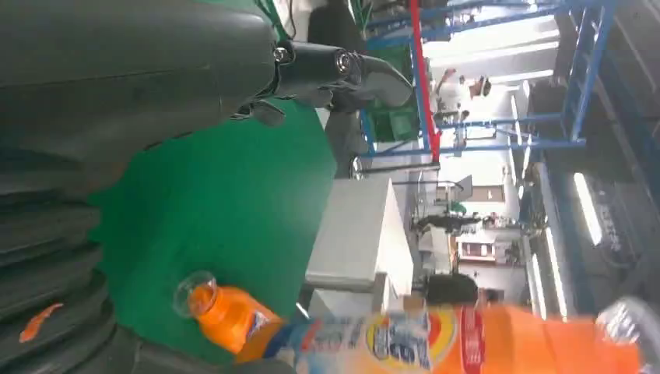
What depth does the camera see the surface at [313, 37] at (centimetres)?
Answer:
84.0
